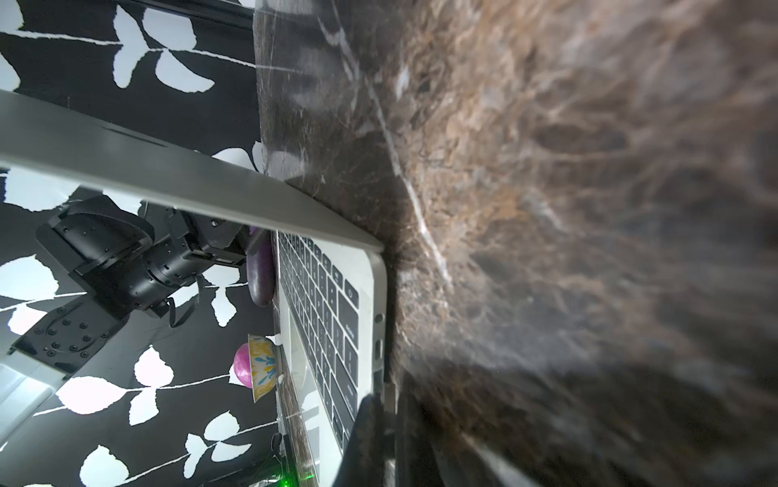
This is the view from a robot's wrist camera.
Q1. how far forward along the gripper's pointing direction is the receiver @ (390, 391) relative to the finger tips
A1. 1.3cm

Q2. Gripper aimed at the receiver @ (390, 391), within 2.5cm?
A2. Yes

